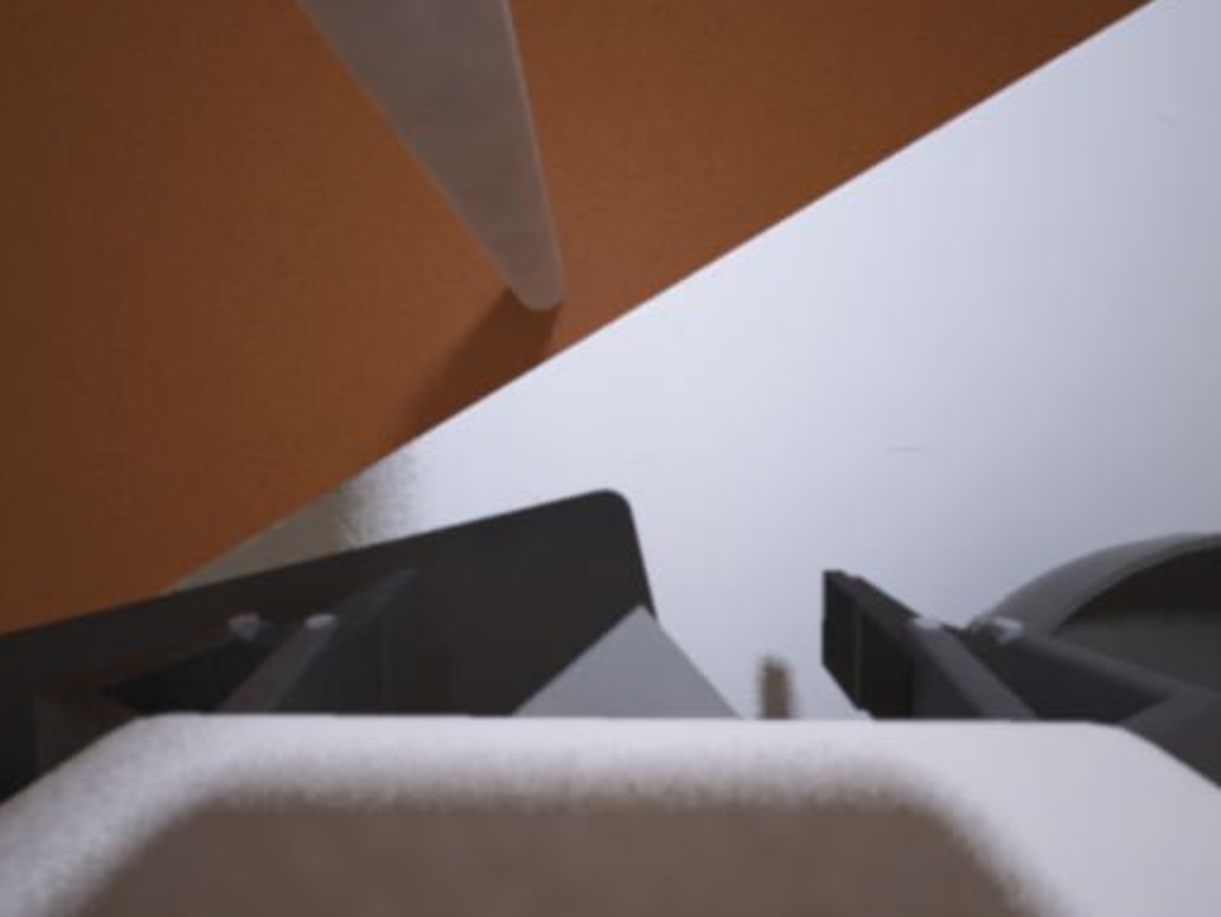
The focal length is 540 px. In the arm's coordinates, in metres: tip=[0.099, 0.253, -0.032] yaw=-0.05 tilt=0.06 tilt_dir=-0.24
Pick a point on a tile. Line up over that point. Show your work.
Tile: pixel (630, 681)
Going straight down, the gripper lands at: (609, 545)
Gap right in the picture ≈ 0.007 m
Gap up in the picture ≈ -0.050 m
Picture right, in the arm's axes = (cos(yaw), sin(yaw)) = (cos(-0.05), sin(-0.05)) = (0.999, -0.050)
Picture up, in the arm's axes = (-sin(yaw), cos(yaw)) = (0.050, 0.999)
Move = gap right * picture right + gap up * picture up = 0.007 * (0.999, -0.050) + (-0.050) * (0.050, 0.999) = (0.004, -0.050) m
New position = tip + move = (0.099, 0.253) + (0.004, -0.050) = (0.103, 0.203) m
Distance to move = sqrt(0.004^2 + (-0.050)^2) = 0.050 m
Lined up to begin with (within 0.02 m)? 0.050 >= 0.02, so no
